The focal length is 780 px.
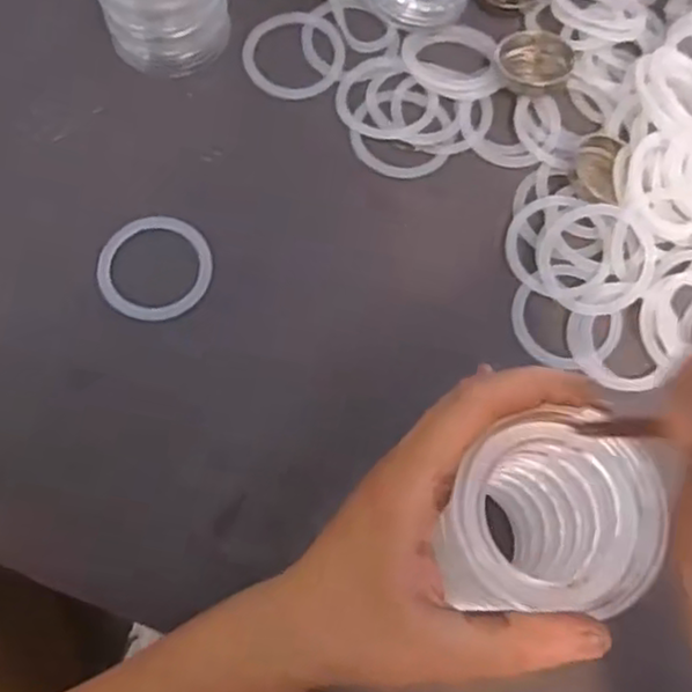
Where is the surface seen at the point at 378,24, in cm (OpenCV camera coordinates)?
(2.0, -19.4, 47.3)

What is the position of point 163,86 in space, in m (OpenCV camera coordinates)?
(-0.108, -0.154, 0.465)

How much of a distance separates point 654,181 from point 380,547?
0.931 feet

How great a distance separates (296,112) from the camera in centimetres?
45.7

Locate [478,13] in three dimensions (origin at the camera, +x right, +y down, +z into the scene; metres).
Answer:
(0.082, -0.205, 0.482)

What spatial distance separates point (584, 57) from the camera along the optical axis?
46.5 cm

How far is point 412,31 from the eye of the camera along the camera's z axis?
18.57 inches

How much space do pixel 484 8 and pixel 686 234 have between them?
18.5cm

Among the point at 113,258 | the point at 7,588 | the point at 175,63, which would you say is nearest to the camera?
the point at 113,258

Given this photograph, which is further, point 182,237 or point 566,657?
point 182,237

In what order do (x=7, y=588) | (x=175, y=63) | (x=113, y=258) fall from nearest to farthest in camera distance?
(x=113, y=258), (x=175, y=63), (x=7, y=588)

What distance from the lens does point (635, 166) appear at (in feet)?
1.38

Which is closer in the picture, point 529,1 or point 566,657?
point 566,657

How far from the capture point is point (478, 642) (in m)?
0.23

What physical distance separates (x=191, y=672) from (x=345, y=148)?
293 millimetres

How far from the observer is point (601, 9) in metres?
0.47

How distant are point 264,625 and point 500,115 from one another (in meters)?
0.32

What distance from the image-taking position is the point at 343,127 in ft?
1.48

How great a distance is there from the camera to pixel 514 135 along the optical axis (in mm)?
453

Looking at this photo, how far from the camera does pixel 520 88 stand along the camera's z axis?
0.45m

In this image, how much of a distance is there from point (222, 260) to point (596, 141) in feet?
0.72

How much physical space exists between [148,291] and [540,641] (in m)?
0.27
